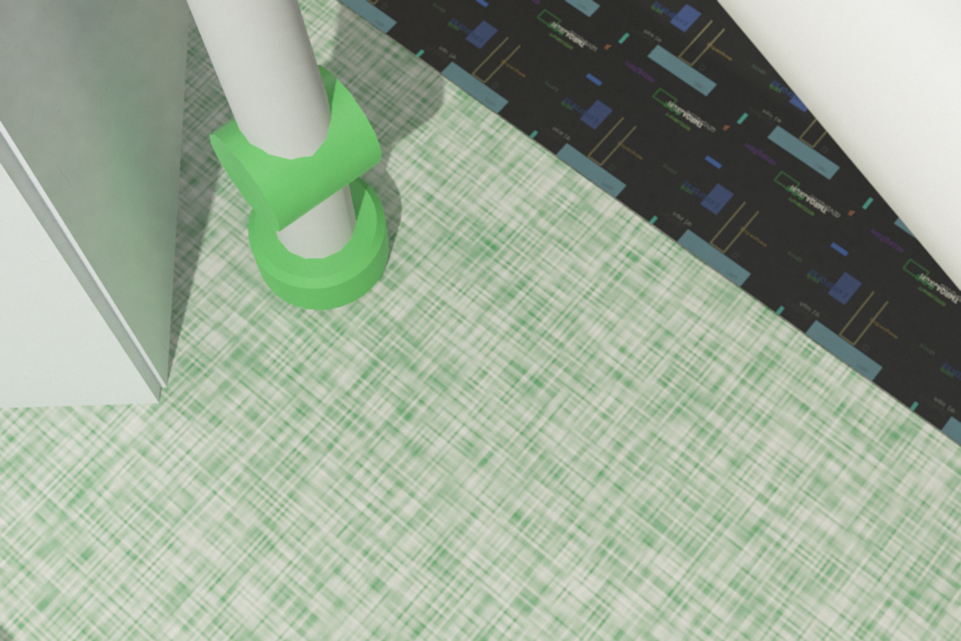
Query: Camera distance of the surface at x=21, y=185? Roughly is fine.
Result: 20 inches
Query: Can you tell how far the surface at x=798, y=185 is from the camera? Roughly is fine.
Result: 57 inches
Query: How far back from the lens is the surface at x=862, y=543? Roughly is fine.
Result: 27 inches
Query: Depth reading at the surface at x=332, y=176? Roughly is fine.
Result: 25 inches
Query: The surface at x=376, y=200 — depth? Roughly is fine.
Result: 28 inches
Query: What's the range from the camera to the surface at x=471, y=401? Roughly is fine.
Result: 28 inches
